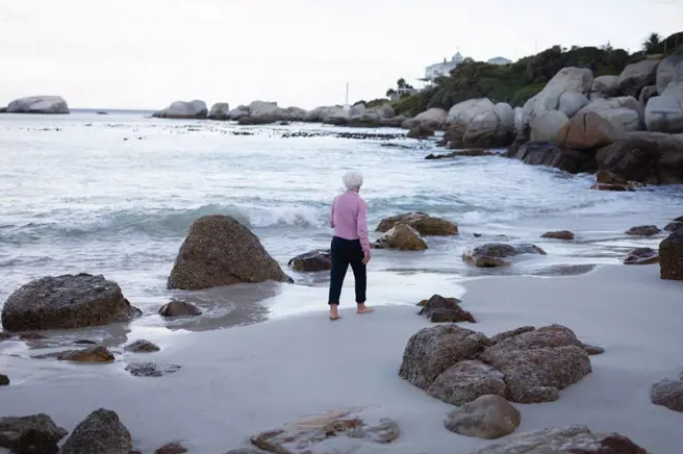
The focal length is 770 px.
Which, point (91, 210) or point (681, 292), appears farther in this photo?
point (91, 210)

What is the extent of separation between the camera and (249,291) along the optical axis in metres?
9.24

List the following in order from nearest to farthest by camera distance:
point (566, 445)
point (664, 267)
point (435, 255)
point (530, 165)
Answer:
point (566, 445)
point (664, 267)
point (435, 255)
point (530, 165)

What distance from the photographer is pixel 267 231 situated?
589 inches

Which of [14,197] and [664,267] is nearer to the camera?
[664,267]

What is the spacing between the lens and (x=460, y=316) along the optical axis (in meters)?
7.20

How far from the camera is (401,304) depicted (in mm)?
8113

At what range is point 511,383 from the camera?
4.92 meters

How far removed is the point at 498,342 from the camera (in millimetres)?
5642

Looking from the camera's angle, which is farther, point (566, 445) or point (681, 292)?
point (681, 292)

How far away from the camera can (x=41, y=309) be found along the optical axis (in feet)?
24.6

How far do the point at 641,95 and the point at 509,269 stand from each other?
93.5 ft

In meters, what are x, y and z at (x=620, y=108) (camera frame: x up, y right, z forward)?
(4.61, 10.86, 30.19)

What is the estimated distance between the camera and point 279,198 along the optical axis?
19.9 metres

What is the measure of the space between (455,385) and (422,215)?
9790mm

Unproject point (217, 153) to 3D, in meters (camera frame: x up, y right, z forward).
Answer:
(3.61, -6.12, 38.04)

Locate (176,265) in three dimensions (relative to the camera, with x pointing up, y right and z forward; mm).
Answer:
(-468, -2034, 9535)

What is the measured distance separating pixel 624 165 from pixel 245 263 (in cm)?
1870

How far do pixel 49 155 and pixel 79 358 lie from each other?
1156 inches

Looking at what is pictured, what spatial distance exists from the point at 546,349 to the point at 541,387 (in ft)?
1.57

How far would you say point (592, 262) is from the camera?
10683 mm

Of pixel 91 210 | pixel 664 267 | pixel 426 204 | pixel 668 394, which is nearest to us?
pixel 668 394

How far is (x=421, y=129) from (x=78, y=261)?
5140cm
